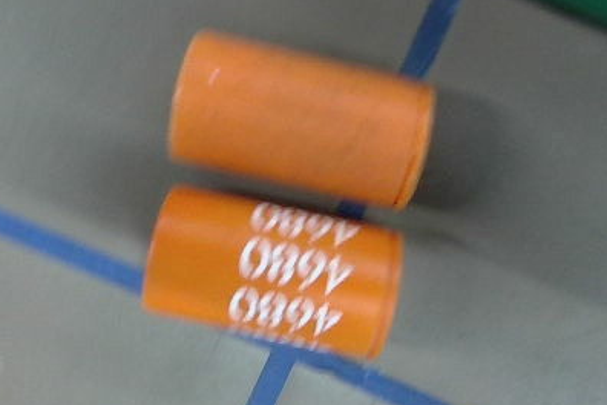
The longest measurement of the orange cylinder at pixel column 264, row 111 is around 8.2 cm.
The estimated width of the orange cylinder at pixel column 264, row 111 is 4.3 cm.
